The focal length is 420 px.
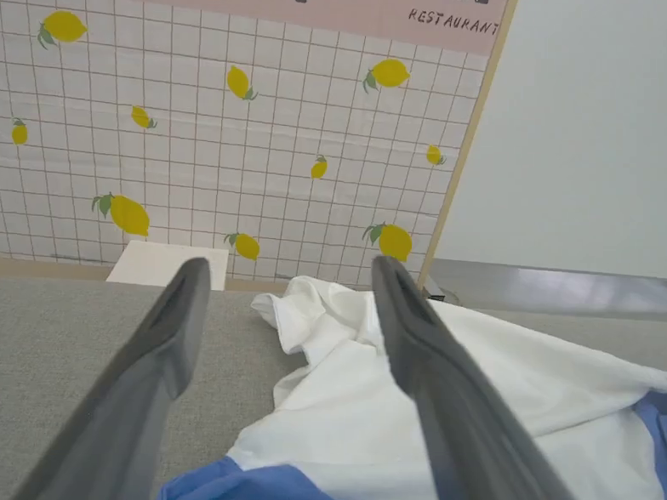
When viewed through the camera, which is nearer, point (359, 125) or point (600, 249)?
point (359, 125)

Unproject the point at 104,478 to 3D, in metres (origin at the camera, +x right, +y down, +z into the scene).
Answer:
(-0.034, 0.034, 0.057)

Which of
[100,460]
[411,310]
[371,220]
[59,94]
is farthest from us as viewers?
[371,220]

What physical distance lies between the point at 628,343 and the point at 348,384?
1.167ft

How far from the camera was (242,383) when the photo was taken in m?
0.30

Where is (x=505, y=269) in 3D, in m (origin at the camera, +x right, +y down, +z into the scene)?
(0.502, 0.055, 1.305)

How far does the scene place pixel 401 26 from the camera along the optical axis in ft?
2.49

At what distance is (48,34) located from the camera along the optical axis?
646mm

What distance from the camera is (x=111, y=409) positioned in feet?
0.22

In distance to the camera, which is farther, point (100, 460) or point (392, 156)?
point (392, 156)

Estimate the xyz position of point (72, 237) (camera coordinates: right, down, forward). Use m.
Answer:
(-0.570, -0.027, 0.843)

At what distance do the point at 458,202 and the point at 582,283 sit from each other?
547 millimetres

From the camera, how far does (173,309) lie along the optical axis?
0.09 metres

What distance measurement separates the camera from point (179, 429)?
0.26 metres

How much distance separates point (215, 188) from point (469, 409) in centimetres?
83.0

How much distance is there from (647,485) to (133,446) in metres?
0.35

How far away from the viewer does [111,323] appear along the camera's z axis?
336 millimetres

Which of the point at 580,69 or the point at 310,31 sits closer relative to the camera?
the point at 310,31

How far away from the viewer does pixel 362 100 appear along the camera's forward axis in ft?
2.65

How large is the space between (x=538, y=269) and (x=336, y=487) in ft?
4.11

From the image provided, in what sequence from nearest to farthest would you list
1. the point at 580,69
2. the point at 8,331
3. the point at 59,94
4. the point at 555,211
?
the point at 8,331 < the point at 59,94 < the point at 580,69 < the point at 555,211

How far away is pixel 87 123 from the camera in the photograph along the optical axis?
731 mm

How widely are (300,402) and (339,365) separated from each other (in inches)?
1.81
